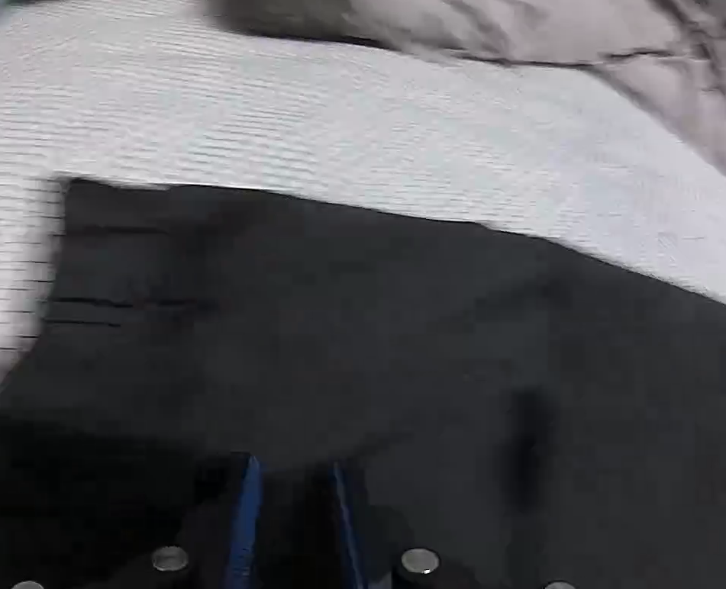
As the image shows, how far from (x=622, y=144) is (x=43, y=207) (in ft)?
1.541

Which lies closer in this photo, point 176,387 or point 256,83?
point 176,387

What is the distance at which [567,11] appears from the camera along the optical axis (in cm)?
46.4

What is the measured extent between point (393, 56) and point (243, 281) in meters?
0.311

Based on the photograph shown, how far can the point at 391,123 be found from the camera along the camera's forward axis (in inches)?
11.43

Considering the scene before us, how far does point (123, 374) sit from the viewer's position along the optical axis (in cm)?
12.4

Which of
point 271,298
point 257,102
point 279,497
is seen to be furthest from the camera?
point 257,102

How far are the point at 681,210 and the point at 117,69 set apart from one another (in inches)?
18.34

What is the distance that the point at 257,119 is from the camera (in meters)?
0.257

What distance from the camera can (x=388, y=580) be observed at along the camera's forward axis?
0.231ft

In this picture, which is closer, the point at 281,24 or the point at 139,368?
the point at 139,368

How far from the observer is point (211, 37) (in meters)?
0.331

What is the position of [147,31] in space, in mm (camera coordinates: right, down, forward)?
(-166, -229, 325)

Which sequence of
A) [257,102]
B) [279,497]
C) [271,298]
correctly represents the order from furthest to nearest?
[257,102] > [271,298] > [279,497]

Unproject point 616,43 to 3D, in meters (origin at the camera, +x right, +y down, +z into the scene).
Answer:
(0.343, -0.340, 0.497)

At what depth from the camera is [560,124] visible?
379mm

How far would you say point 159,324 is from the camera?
5.46 inches

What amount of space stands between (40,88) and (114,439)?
10.76 inches

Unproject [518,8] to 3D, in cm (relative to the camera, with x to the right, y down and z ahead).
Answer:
(18.1, -31.9, 43.5)

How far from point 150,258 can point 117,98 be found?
0.535ft

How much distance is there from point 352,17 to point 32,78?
0.841ft

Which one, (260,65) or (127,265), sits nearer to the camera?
(127,265)

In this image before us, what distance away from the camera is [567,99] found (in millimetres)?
430
